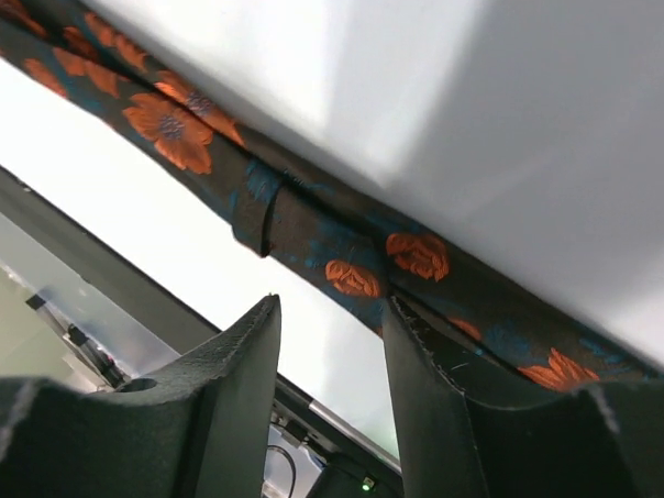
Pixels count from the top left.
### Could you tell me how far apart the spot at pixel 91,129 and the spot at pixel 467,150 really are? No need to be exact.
8 inches.

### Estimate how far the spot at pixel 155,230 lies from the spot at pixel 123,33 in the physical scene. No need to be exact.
5 inches.

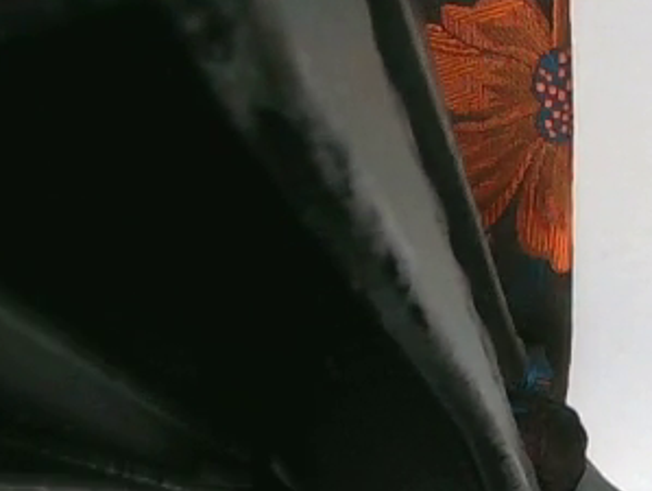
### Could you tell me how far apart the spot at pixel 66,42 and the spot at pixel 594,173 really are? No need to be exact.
4 inches.

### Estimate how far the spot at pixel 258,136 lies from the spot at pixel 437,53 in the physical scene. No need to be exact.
3 inches.

